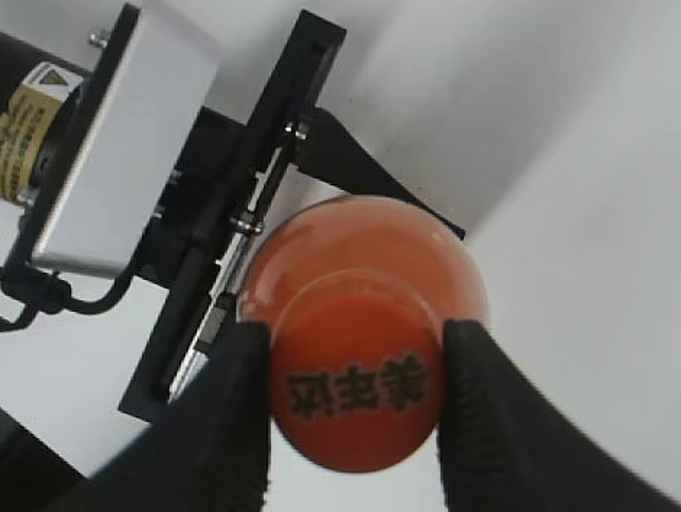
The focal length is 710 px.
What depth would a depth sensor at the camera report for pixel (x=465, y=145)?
340 millimeters.
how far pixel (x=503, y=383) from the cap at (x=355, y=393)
28 millimeters.
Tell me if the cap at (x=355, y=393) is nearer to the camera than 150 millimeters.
Yep.
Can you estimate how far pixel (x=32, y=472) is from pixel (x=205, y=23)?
568 millimeters.
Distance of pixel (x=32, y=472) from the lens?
740 millimeters.
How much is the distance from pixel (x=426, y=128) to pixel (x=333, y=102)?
47 millimeters.
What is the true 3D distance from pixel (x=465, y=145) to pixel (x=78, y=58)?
194 millimeters.
